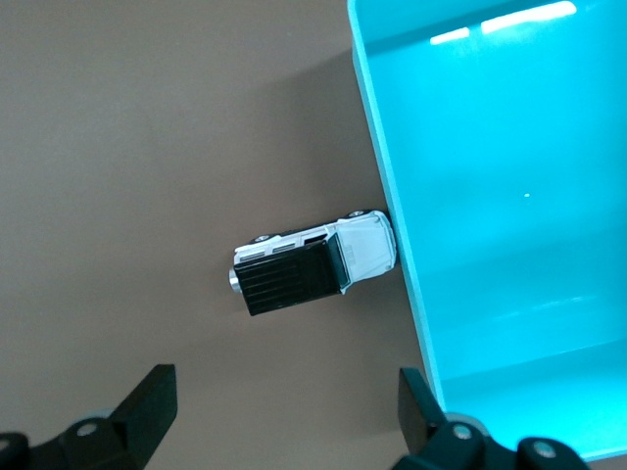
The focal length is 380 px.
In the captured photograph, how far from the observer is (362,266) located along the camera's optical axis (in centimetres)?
29.3

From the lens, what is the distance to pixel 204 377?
1.135ft

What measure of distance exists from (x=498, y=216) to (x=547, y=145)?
6.6cm

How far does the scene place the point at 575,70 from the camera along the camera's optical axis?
0.283m

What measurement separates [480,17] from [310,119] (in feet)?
0.470

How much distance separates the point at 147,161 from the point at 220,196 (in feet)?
0.210

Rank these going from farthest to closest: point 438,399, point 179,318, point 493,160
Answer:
point 179,318 > point 493,160 > point 438,399

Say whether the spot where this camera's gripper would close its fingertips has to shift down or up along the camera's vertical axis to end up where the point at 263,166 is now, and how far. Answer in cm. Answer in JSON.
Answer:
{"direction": "up", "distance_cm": 11.5}

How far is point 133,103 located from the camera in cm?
29.0

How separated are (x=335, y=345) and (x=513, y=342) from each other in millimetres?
160

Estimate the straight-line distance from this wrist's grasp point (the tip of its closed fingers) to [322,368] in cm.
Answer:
19.1

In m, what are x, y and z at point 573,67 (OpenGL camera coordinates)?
(0.194, 0.127, -0.282)

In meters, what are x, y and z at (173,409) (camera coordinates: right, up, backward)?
(-0.056, -0.069, -0.149)

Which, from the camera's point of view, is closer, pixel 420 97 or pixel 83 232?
pixel 420 97

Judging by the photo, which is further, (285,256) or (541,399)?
(541,399)

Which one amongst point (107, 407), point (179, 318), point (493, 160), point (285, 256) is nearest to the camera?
point (285, 256)

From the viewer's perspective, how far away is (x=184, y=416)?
35.6 cm

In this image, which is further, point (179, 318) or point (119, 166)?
point (179, 318)

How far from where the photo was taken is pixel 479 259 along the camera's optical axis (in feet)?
1.050

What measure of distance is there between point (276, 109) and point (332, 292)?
0.146 metres

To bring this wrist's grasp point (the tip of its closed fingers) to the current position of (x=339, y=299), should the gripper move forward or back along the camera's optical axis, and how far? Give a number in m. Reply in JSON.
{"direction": "forward", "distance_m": 0.165}

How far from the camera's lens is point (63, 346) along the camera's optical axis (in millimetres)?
339

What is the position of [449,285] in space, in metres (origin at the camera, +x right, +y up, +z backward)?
(0.115, -0.042, -0.326)

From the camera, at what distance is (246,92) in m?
0.289

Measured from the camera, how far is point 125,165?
0.990 feet

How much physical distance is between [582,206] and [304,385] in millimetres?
283

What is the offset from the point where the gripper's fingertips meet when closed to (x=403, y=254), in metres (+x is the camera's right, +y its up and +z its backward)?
(0.068, 0.048, -0.083)
